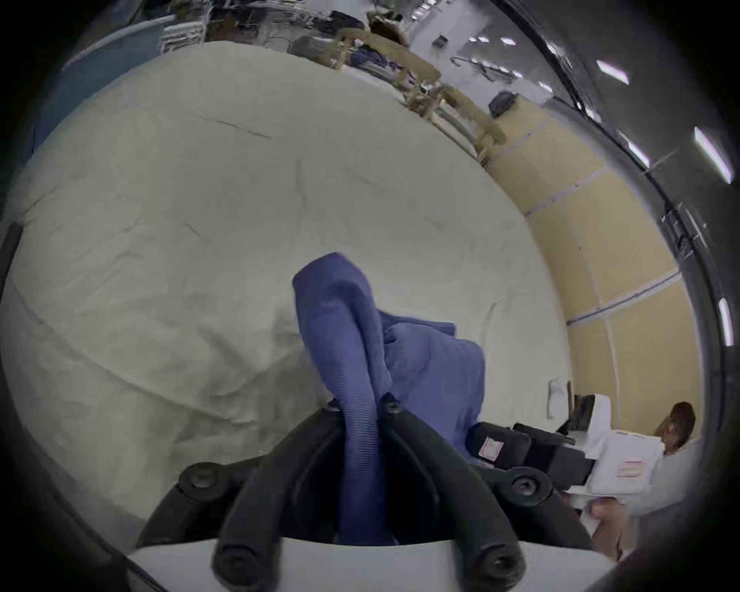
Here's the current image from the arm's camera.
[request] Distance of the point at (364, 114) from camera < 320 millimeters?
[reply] no
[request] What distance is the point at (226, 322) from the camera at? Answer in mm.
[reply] 153 millimeters
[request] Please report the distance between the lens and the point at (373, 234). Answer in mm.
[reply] 272 millimeters
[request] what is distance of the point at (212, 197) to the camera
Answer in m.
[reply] 0.170 meters
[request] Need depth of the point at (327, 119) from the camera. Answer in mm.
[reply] 316 millimeters
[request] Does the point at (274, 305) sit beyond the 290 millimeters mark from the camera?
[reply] no
